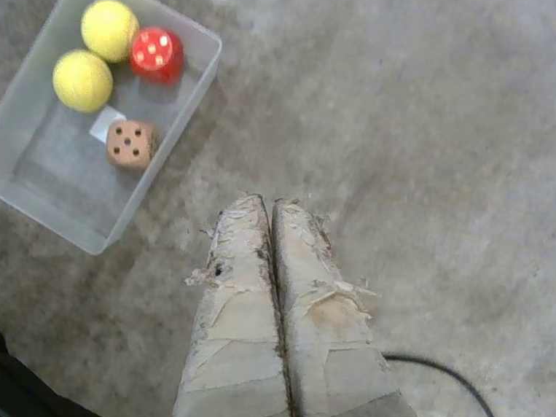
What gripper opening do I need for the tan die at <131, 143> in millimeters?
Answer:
Approximately 57mm.
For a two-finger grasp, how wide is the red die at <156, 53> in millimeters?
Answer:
Approximately 60mm.
